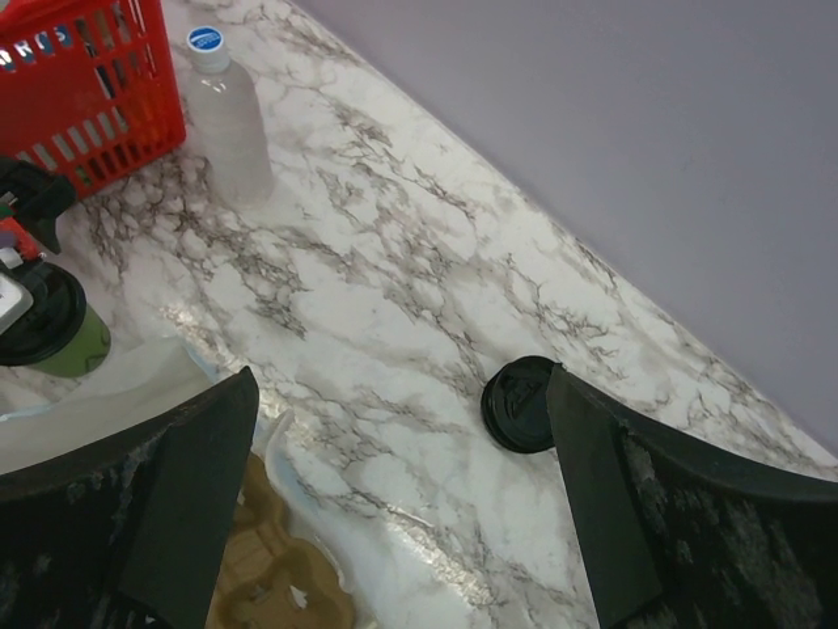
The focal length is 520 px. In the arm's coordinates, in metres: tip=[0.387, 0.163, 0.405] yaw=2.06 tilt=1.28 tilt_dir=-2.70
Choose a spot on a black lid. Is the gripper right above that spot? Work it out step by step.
Black lid: pixel (42, 333)
Where the gripper would land: (354, 493)
Error right in the picture ≈ -0.253 m
Error up in the picture ≈ 0.108 m
Picture right, in the arm's axes = (cos(yaw), sin(yaw)) = (cos(2.06), sin(2.06)) = (-0.470, 0.883)
Picture up, in the arm's axes = (-sin(yaw), cos(yaw)) = (-0.883, -0.470)
Move = error right * picture right + error up * picture up = -0.253 * (-0.470, 0.883) + 0.108 * (-0.883, -0.470) = (0.024, -0.274) m
Goal = tip + move = (0.387, 0.163) + (0.024, -0.274) = (0.411, -0.111) m
Length of the move = sqrt(0.024^2 + (-0.274)^2) = 0.275 m
Lined up (within 0.02 m)? 0.275 >= 0.02, so no
